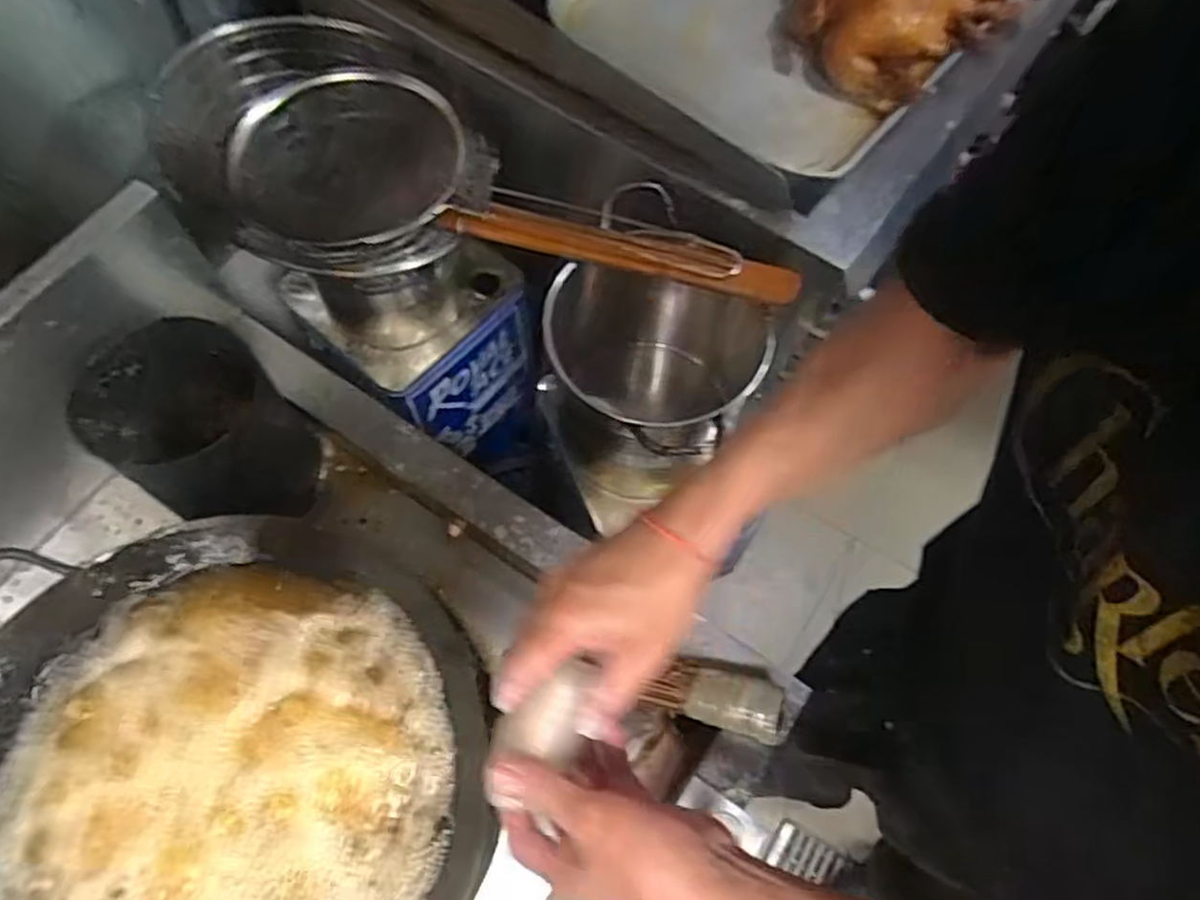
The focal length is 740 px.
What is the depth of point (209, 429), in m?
0.65
